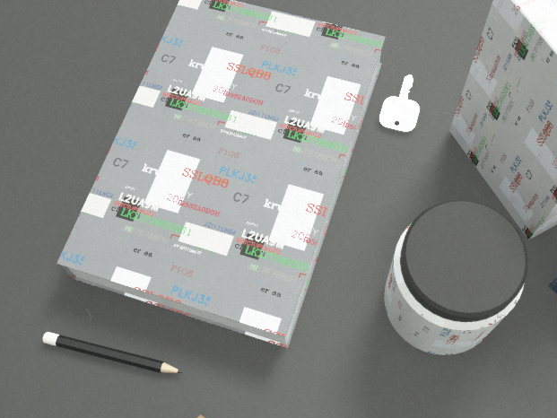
[request] I want the one farther from the camera, the key seen at x=400, y=110 or the jar seen at x=455, y=276.
[A] the jar
[B] the key
[reply] B
[request] i need the depth for the pencil seen at x=108, y=353
[A] 80 mm
[B] 481 mm
[C] 265 mm
[D] 146 mm
[reply] B
[request] Camera-to-book seen at x=228, y=166 range?
[A] 216 mm
[B] 142 mm
[C] 328 mm
[D] 498 mm
[reply] D
[request] What's the straight distance from the jar seen at x=455, y=276 over to the key seen at x=400, y=110?
[A] 184 mm
[B] 89 mm
[C] 378 mm
[reply] A
[request] The spot at pixel x=459, y=141 and the pencil seen at x=108, y=353: distance?
[A] 289 mm
[B] 161 mm
[C] 935 mm
[D] 520 mm
[reply] A
